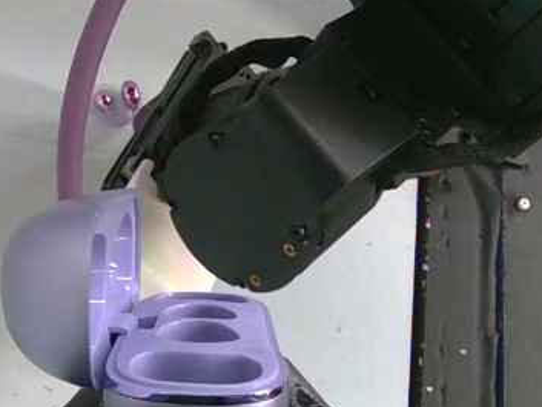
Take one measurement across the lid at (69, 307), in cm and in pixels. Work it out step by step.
True size ~ 2.7 cm
Opposite edges: (69, 200), (69, 381)
Size in the image = 381 - 200 = 181 px
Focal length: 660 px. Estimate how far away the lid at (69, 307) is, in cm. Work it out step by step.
Distance from the camera = focal length * true size / size in the image = 660 * 2.7 / 181 = 9.8 cm
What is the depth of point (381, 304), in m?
0.434
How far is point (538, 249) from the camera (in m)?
0.477
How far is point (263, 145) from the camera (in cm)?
18.6
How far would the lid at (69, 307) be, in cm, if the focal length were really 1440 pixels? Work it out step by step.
Distance from the camera = focal length * true size / size in the image = 1440 * 2.7 / 181 = 21.5 cm
